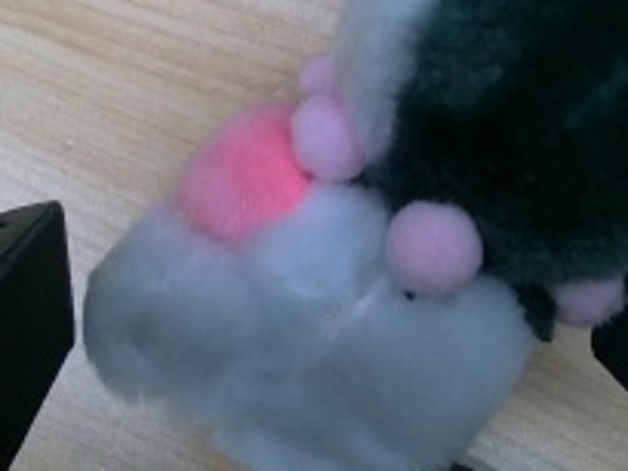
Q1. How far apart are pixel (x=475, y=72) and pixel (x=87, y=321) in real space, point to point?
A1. Roughly 54 millimetres in a straight line.

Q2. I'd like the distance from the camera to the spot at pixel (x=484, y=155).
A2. I'd estimate 68 millimetres.

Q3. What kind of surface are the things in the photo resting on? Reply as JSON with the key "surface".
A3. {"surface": "light wood-grain surface"}

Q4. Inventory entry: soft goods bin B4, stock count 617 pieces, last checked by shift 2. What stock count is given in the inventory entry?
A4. The stock count given is 617 pieces.

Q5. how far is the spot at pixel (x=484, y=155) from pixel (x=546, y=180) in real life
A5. Roughly 6 millimetres.

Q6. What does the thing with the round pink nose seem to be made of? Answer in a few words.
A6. Soft, fluffy plush fabric

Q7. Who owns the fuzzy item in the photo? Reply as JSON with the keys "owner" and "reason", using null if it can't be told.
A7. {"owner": null, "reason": "The photo doesn't show who owns it."}

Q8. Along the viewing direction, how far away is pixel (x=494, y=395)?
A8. Looks like 86 millimetres.

